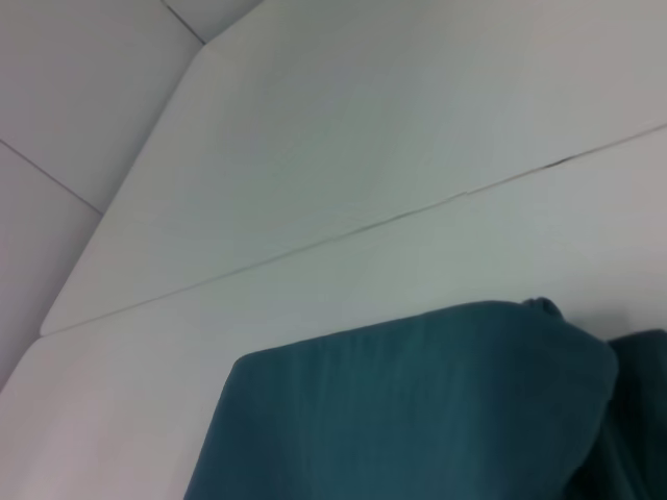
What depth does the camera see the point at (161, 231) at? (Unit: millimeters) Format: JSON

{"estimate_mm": 725}

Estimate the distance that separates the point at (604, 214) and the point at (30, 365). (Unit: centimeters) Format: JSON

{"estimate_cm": 67.9}

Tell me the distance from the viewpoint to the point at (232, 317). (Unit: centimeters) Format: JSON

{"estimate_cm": 50.0}

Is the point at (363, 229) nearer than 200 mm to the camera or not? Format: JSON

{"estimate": false}

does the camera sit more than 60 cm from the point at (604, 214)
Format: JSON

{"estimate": false}

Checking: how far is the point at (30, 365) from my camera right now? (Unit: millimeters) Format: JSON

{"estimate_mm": 753}

